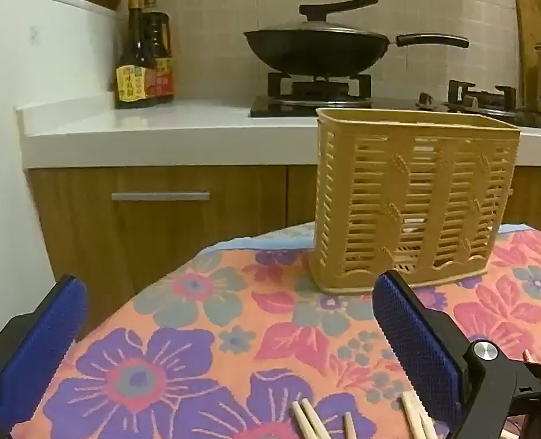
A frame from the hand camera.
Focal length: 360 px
**Question:** Can you estimate how far the spot at pixel column 398, row 169 is from the spot at pixel column 210, row 169 in cm? Return JSON.
**Answer:** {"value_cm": 27.4}

**Question:** Can you estimate how far the spot at pixel column 179, row 233 is from the spot at pixel column 226, row 287 in cm? Return JSON.
**Answer:** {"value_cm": 22.7}

**Question:** Can you estimate how far the spot at pixel column 383, row 213 is from the spot at pixel column 411, row 166 in cm? Return JSON.
**Answer:** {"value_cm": 4.4}

**Question:** How far back from the lens is the spot at pixel column 398, row 169 in cm? Return JSON.
**Answer:** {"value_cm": 25.6}

